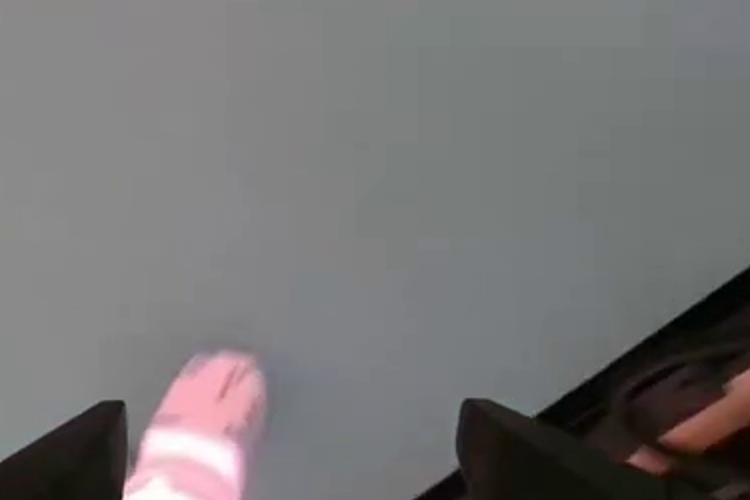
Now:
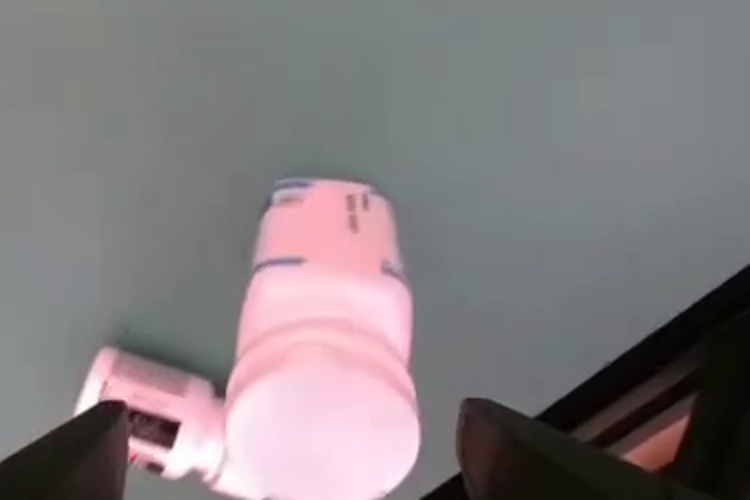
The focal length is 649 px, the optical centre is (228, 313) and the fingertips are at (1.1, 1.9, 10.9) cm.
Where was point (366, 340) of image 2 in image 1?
[205, 476]
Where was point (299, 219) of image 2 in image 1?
[190, 389]
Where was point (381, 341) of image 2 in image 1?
[217, 482]
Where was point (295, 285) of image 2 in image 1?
[169, 437]
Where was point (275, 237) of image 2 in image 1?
[172, 399]
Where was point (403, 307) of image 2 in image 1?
[237, 460]
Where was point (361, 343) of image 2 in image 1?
[201, 478]
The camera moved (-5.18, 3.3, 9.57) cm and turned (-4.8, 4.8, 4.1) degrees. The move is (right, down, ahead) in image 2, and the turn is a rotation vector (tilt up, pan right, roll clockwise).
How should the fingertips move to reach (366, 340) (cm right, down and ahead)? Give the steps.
In image 1: (205, 476)
Lens distortion: small
With the camera's turn undone = (205, 476) rotated by (4.8, -4.8, -4.1) degrees = (161, 423)
Disparity in x = 161 − 366 = -205 px
Pixels from centre = 161 − 228 = -67 px
Depth = (focal length × move right − pixels from centre × move ahead) / disparity = (649 × (-5.18) − (-67) × 9.57) / (-205) = (-3361.82 − (-641.19)) / (-205) = -2720.63 / (-205) = 13.3 cm
Right of the camera = (x − centre x) × depth / focal length = (366 − 228) × 13.3 / 649 = 2.8 cm
Down from the camera = (y − centre y) × depth / focal length = (340 − 313) × 13.3 / 649 = 0.6 cm
From the fingertips = (right, down, depth) − fingertips = (2.8, 0.6, 13.3) − (1.1, 1.9, 10.9) = (1.7, -1.3, 2.4) cm
Would closing now pinch that exact spot? no
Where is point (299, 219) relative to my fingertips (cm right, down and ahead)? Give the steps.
In image 1: (190, 389)
Lens distortion: small
With the camera's turn undone = (190, 389) rotated by (4.8, -4.8, -4.1) degrees = (139, 339)
Disparity in x = 139 − 299 = -160 px
Pixels from centre = 139 − 228 = -89 px
Depth = (focal length × move right − pixels from centre × move ahead) / disparity = (649 × (-5.18) − (-89) × 9.57) / (-160) = (-3361.82 − (-851.73)) / (-160) = -2510.09 / (-160) = 15.7 cm
Right of the camera = (x − centre x) × depth / focal length = (299 − 228) × 15.7 / 649 = 1.7 cm
Down from the camera = (y − centre y) × depth / focal length = (219 − 313) × 15.7 / 649 = -2.3 cm
From the fingertips = (right, down, depth) − fingertips = (1.7, -2.3, 15.7) − (1.1, 1.9, 10.9) = (0.6, -4.2, 4.8) cm
Would closing now pinch that exact spot? no
